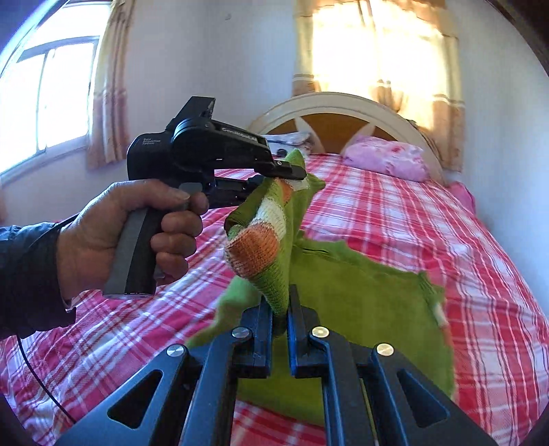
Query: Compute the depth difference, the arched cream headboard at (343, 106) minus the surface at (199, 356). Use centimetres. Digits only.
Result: 128.5
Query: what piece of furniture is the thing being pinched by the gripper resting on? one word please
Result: bed
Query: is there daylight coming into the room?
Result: yes, there is
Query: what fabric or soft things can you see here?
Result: green garment, plaid bedsheet, pink pillow, curtains
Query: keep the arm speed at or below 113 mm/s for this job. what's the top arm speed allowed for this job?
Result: the top arm speed is 113 mm/s.
